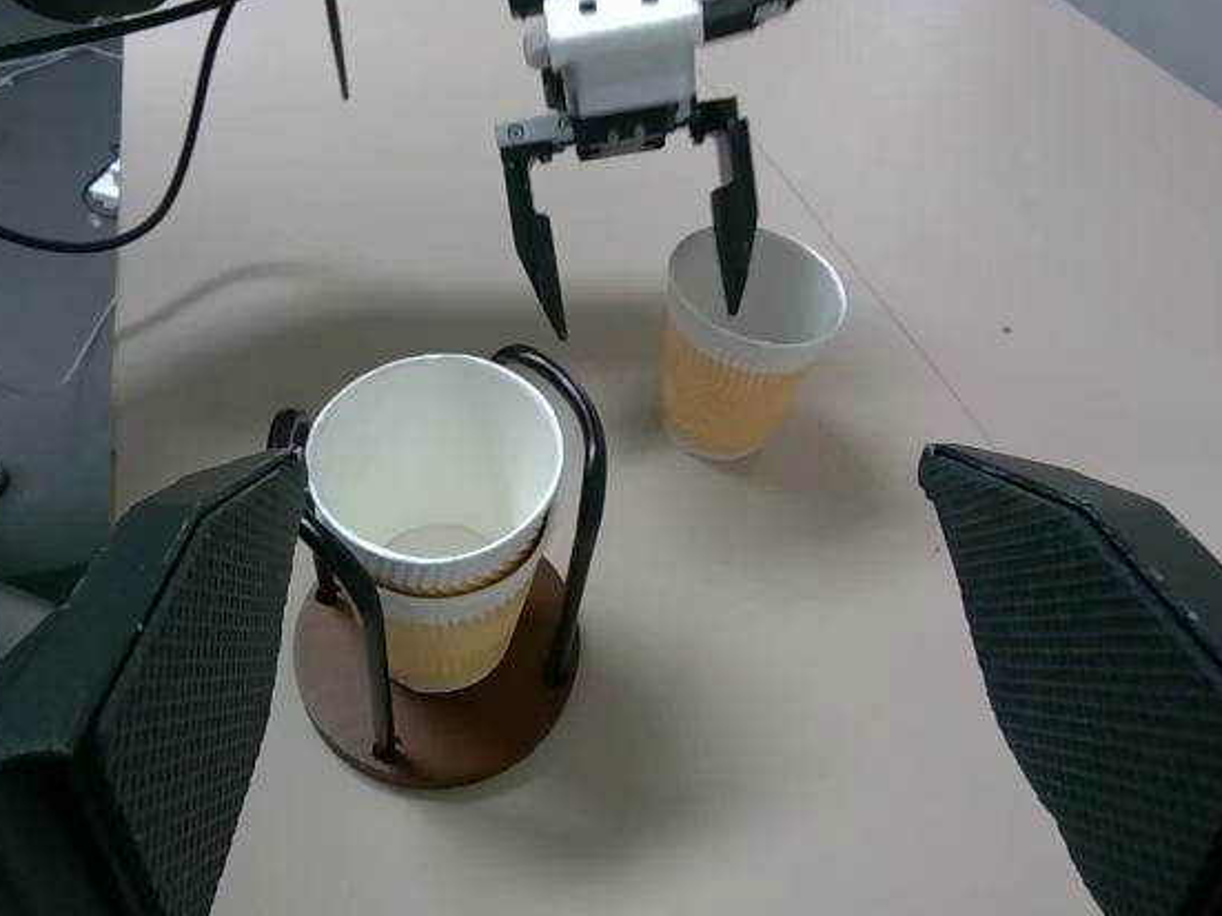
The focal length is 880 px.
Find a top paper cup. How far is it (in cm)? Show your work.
Location: (438, 451)
Edge pixels: (434, 355), (434, 595)
Apparent size = 595 − 355 = 240 px
Actual size ≈ 7.1 cm
Distance = focal length × actual size / apparent size = 880 × 7.1 / 240 = 26.0 cm
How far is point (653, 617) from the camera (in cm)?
34.0
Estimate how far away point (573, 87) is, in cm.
28.1
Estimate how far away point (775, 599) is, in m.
0.35
